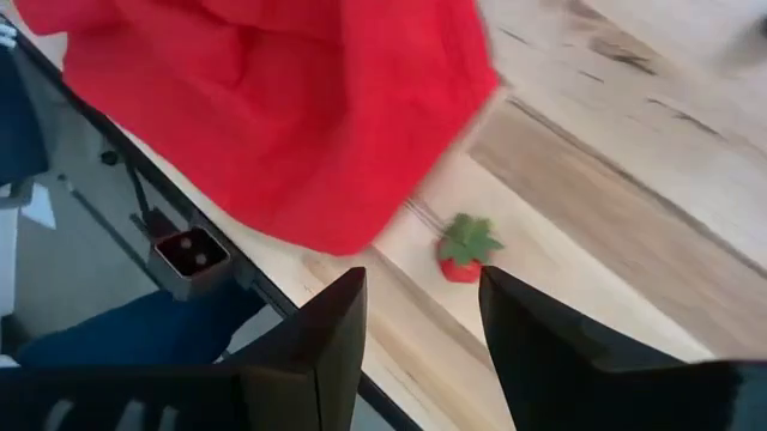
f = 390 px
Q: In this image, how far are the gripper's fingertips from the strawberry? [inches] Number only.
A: 4.0
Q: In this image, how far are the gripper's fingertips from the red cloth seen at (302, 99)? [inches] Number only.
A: 7.0
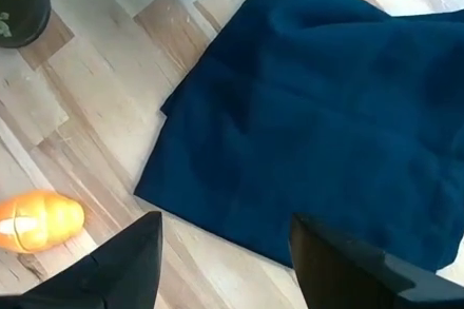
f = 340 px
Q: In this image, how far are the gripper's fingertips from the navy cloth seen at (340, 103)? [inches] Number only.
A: 6.9
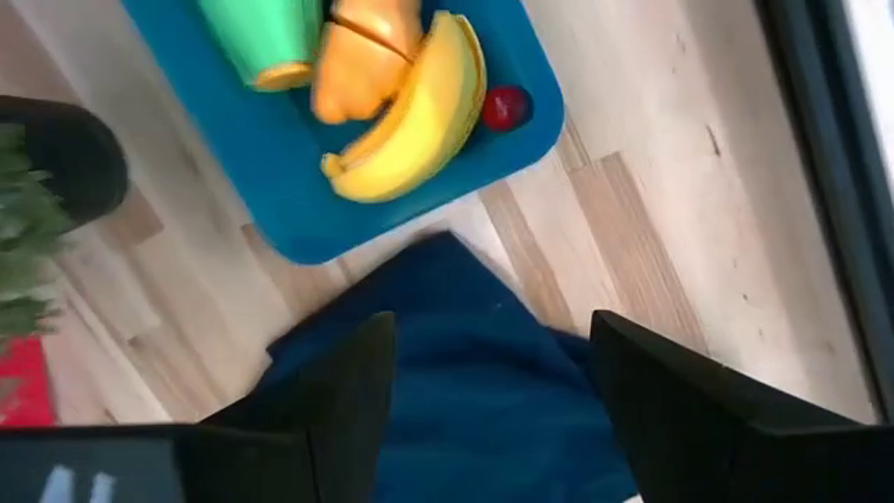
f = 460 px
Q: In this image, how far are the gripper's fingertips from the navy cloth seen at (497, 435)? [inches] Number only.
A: 7.1
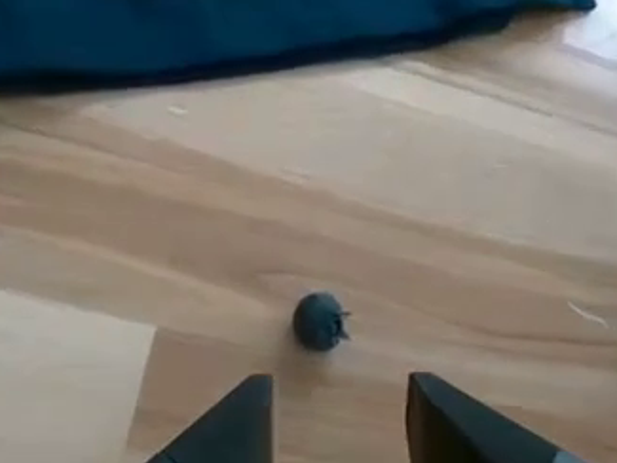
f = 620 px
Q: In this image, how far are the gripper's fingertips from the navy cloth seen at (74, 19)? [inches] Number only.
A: 5.4
